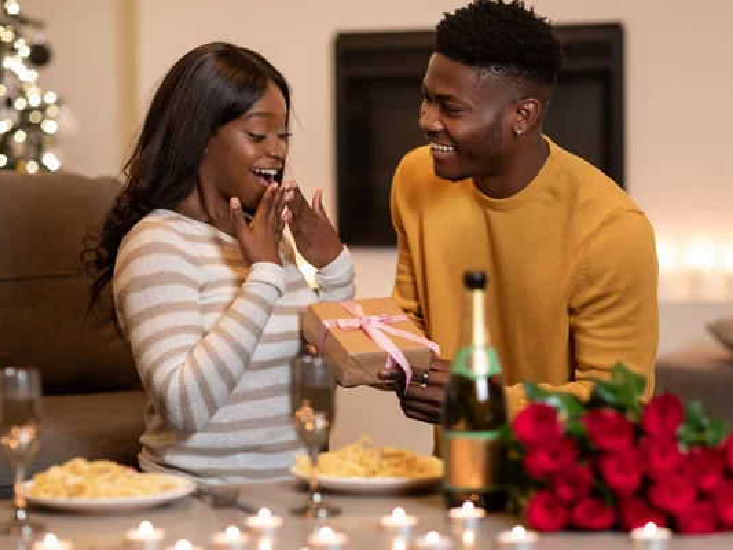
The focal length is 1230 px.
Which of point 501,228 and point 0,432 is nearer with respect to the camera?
point 0,432

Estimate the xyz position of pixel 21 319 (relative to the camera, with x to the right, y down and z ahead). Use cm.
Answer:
(-90, 12, 321)

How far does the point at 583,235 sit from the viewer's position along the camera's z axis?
2.35 meters

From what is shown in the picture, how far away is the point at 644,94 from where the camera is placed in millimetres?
5683

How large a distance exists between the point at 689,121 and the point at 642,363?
3.57 metres

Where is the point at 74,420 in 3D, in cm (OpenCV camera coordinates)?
(-69, 34, 290)

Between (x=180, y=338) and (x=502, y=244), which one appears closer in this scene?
(x=180, y=338)

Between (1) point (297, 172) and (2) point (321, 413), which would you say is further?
(1) point (297, 172)

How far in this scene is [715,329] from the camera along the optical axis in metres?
4.79

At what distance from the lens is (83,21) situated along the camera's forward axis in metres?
6.58

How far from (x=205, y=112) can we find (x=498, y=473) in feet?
3.19

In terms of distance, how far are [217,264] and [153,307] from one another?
0.67ft

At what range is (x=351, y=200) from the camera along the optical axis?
6.05 meters

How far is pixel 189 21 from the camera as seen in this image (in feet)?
20.0

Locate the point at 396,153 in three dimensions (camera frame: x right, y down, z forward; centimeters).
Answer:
(15, -60, 608)

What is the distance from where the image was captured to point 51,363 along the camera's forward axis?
128 inches

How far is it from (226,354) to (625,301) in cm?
81

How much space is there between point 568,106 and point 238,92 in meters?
3.84

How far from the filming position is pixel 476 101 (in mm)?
2349

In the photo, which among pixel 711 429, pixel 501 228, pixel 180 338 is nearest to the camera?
pixel 711 429

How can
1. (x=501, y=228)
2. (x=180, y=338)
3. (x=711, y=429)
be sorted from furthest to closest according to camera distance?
(x=501, y=228) → (x=180, y=338) → (x=711, y=429)

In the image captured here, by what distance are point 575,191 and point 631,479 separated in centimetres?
110

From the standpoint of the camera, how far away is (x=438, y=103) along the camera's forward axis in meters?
2.39
